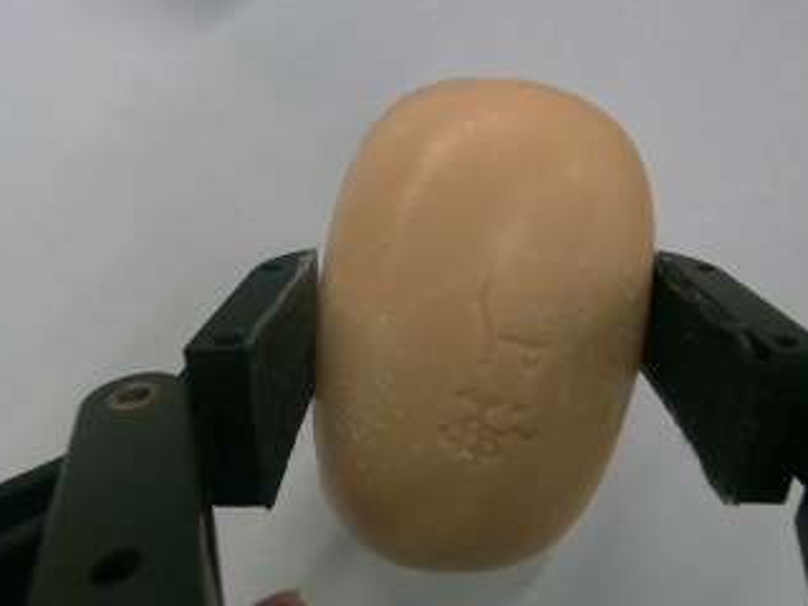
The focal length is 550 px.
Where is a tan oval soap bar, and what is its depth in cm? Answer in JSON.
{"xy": [488, 258], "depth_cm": 8.2}
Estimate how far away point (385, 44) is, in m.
0.188
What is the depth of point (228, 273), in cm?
16.6
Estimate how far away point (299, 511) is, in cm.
14.9
